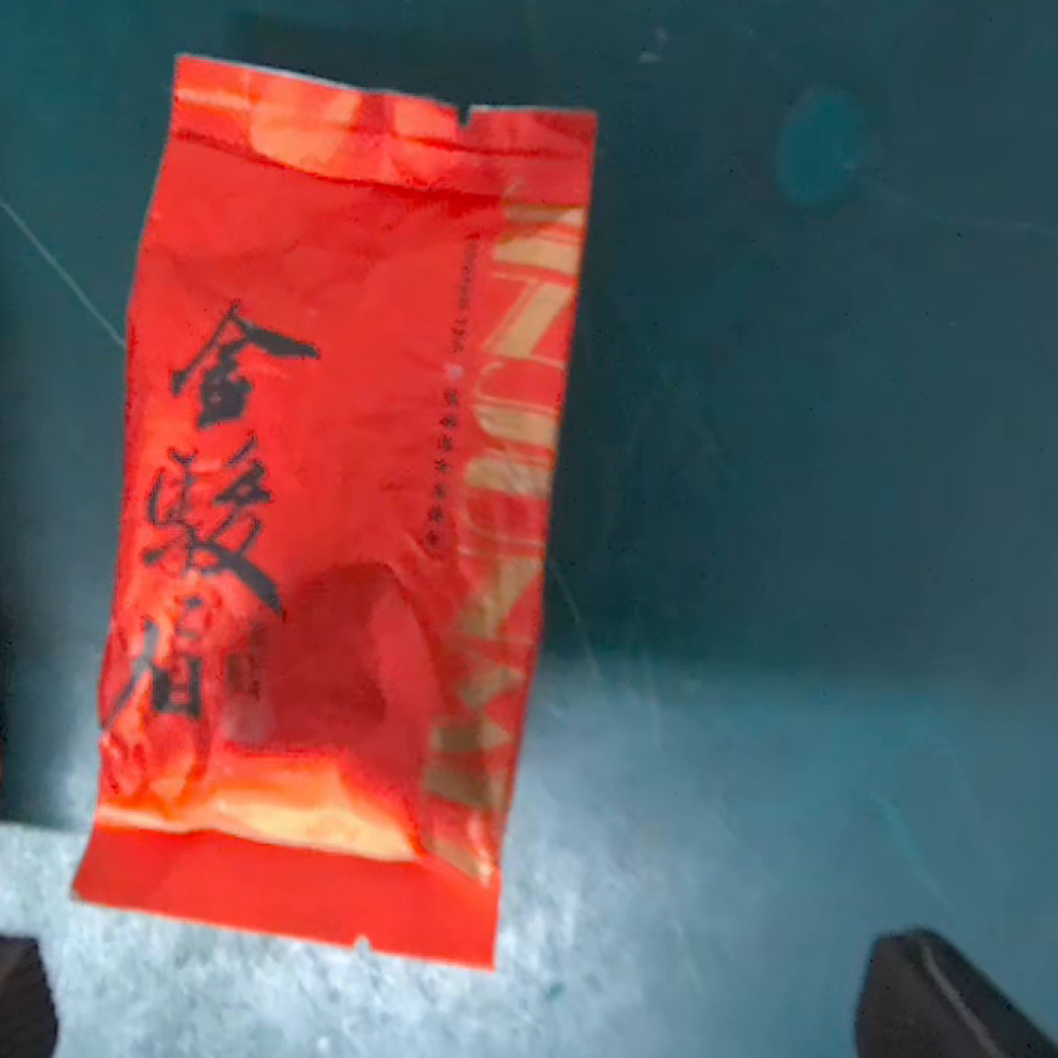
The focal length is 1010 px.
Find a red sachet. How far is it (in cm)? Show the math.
Position in the image: (357, 286)
Edges: (127, 489), (546, 535)
Apparent size = √((546 − 127)² + (535 − 489)²) = 422 px
Physical size ≈ 5.1 cm
Distance from the camera = focal length × physical size / apparent size = 1010 × 5.1 / 422 = 12.2 cm
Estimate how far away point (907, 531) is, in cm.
14.4
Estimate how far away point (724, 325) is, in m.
0.142
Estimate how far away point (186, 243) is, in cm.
12.2
